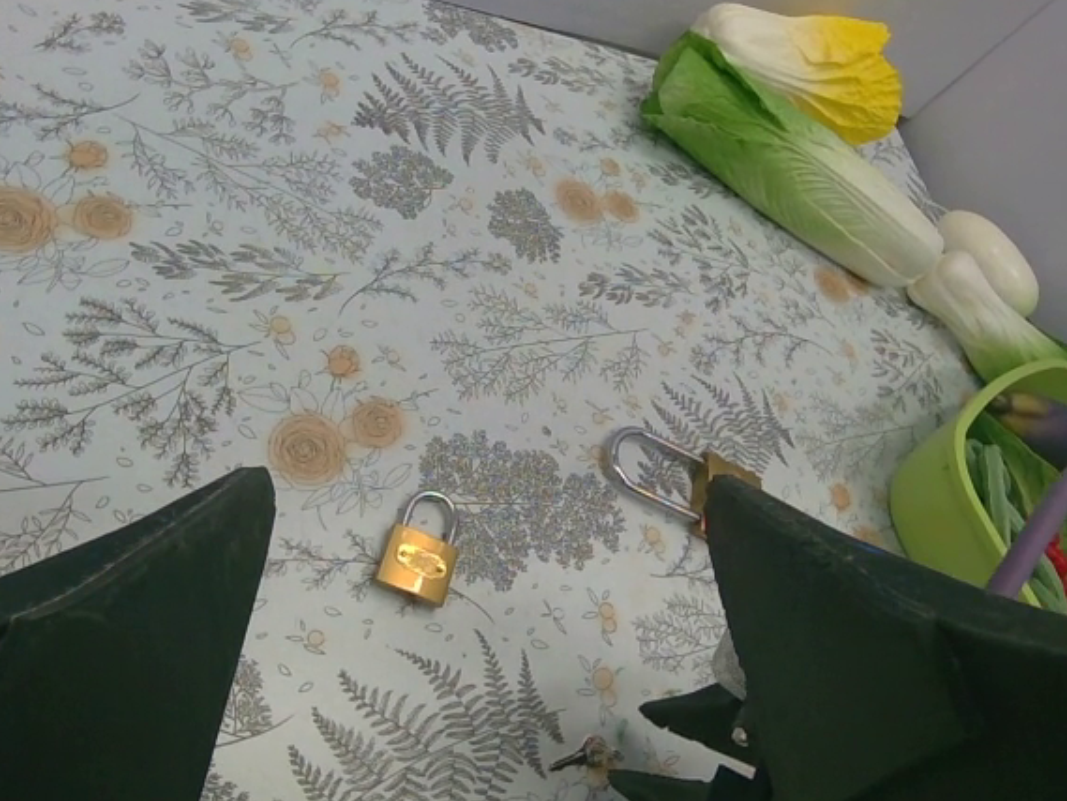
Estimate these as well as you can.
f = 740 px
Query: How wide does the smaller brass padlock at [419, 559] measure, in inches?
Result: 1.4 in
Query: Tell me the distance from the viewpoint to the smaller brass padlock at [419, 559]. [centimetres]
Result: 36.4 cm
